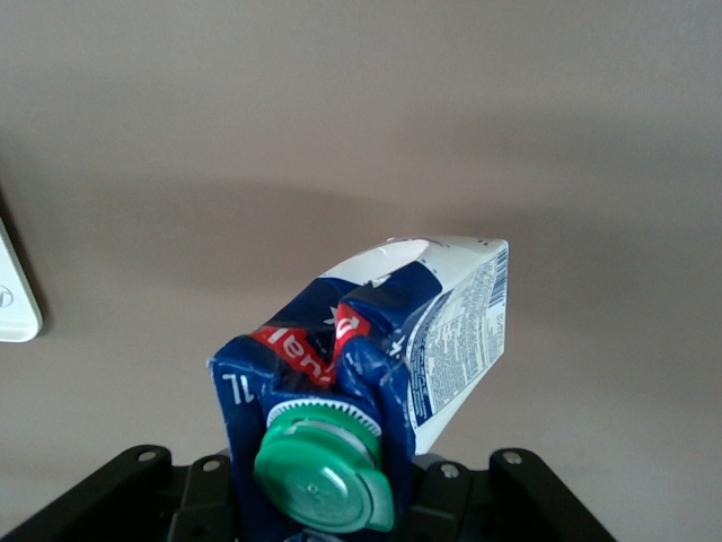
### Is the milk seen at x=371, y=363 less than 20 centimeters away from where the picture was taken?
yes

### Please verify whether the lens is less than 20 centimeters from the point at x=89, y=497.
yes

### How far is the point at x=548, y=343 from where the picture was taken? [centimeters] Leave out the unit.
41.4

